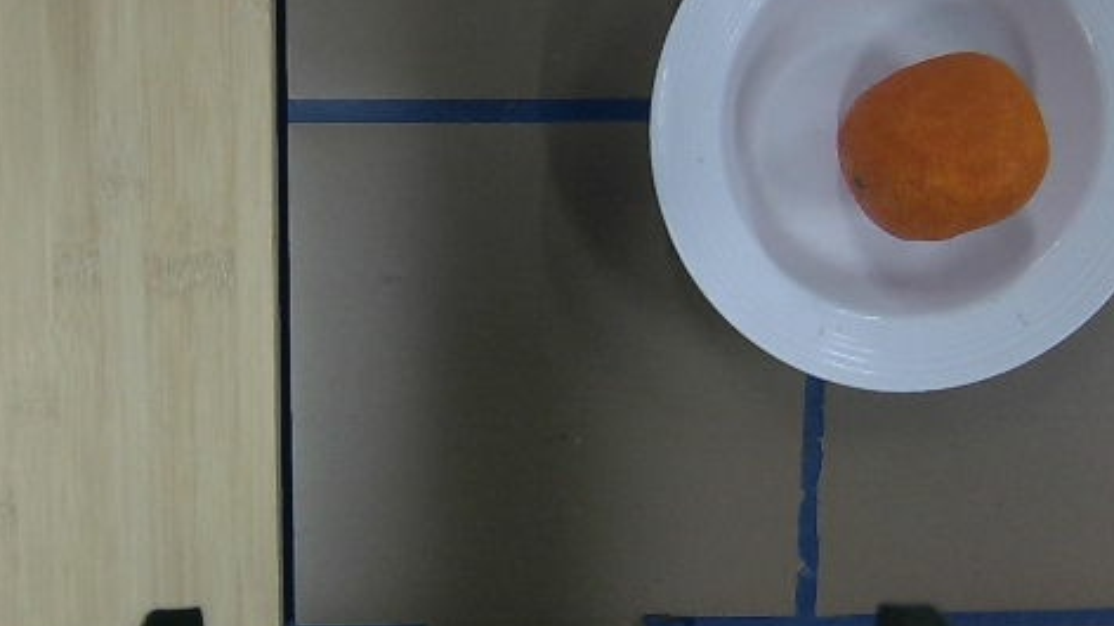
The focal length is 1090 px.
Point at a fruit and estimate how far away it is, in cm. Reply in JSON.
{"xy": [945, 150], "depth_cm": 41.1}
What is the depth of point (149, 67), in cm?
45.0
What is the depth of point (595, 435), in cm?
49.3
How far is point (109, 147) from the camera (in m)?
0.453
